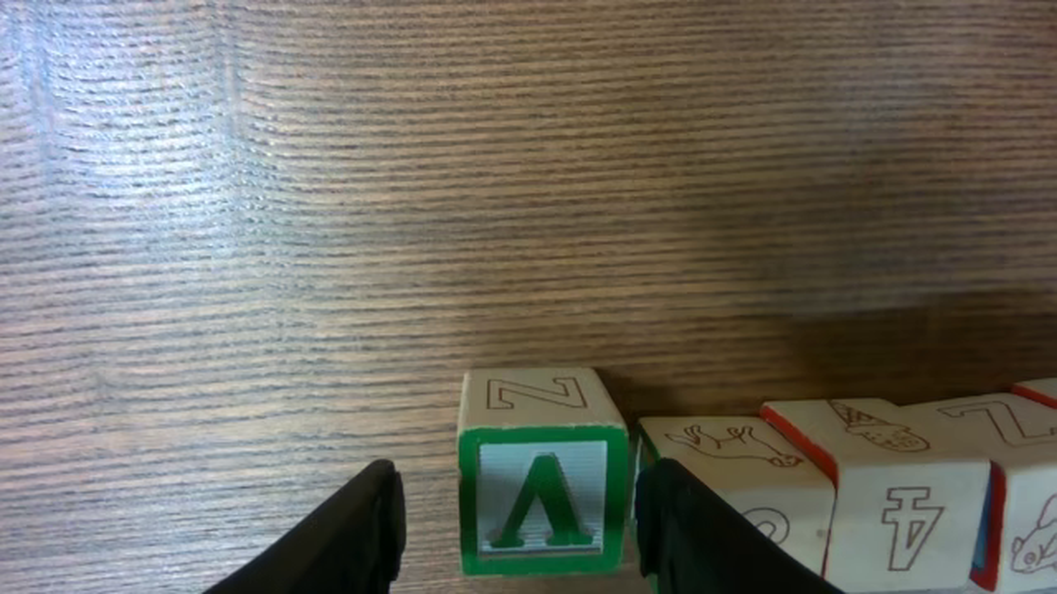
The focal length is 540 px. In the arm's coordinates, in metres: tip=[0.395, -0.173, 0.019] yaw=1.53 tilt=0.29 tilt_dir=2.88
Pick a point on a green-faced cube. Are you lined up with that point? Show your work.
Green-faced cube: pixel (540, 423)
Where the gripper would land: (523, 487)
Error right in the image: about 0.002 m
Error up in the image: about 0.013 m
Image right, in the arm's axes = (cos(yaw), sin(yaw)) = (cos(1.53), sin(1.53)) = (0.041, 0.999)
Image up, in the arm's axes = (-sin(yaw), cos(yaw)) = (-0.999, 0.041)
Move = error right * image right + error up * image up = 0.002 * (0.041, 0.999) + 0.013 * (-0.999, 0.041) = (-0.013, 0.003) m
New position = tip + move = (0.395, -0.173) + (-0.013, 0.003) = (0.382, -0.170) m
Distance to move = sqrt((-0.013)^2 + 0.003^2) = 0.013 m
Lined up (within 0.02 m)? 0.013 < 0.02, so yes
